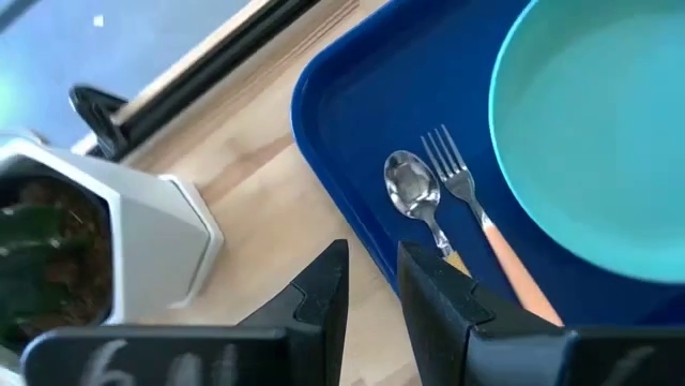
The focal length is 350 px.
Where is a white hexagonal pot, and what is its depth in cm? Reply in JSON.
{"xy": [167, 237], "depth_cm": 24.6}
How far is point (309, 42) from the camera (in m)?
0.328
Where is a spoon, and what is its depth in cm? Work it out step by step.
Pixel: (412, 187)
Opposite edges: (390, 154), (469, 273)
Size in the image = √((469 - 390)² + (273 - 154)²) = 143 px
Physical size ≈ 12.2 cm
Depth = focal length × physical size / size in the image = 350 × 12.2 / 143 = 29.9 cm
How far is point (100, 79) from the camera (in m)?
1.347
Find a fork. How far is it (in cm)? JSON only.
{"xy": [451, 167], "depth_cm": 30.3}
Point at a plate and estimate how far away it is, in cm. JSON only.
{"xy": [589, 80], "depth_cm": 28.4}
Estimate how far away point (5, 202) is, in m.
0.216
